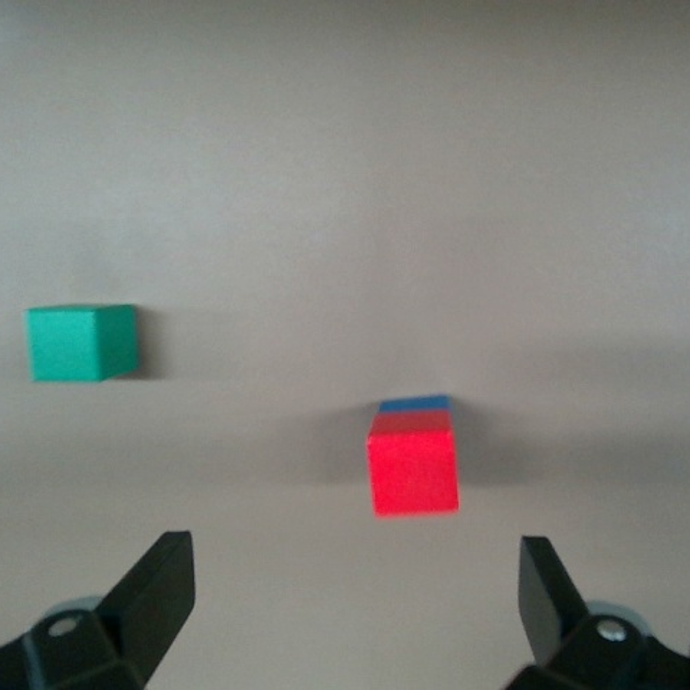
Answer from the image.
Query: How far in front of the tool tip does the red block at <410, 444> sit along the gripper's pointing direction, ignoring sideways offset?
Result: 148 millimeters
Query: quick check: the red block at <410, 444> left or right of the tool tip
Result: right
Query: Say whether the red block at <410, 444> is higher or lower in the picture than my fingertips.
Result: higher
